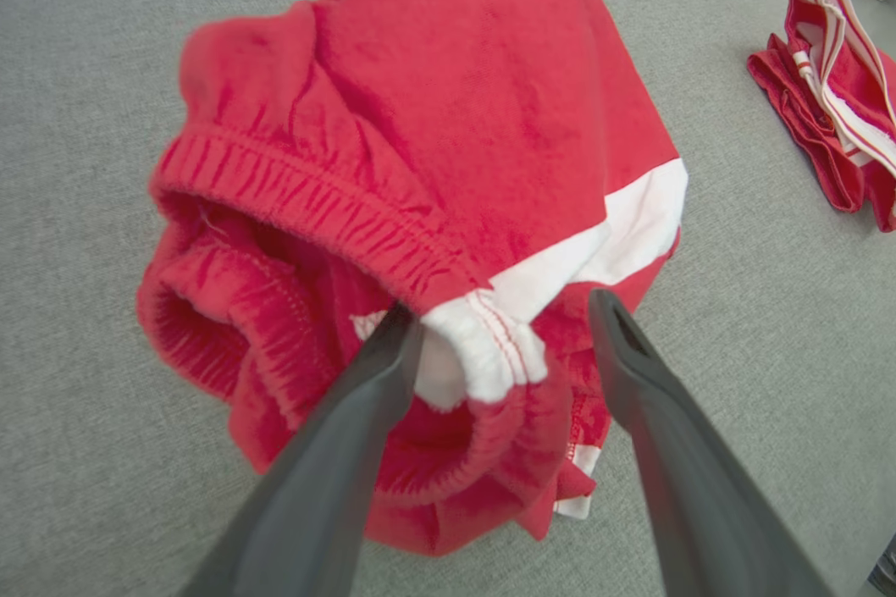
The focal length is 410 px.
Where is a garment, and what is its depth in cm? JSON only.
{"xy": [423, 159], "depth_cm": 10.5}
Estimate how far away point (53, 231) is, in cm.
13.9
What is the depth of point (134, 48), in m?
0.178
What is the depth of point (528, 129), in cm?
11.9
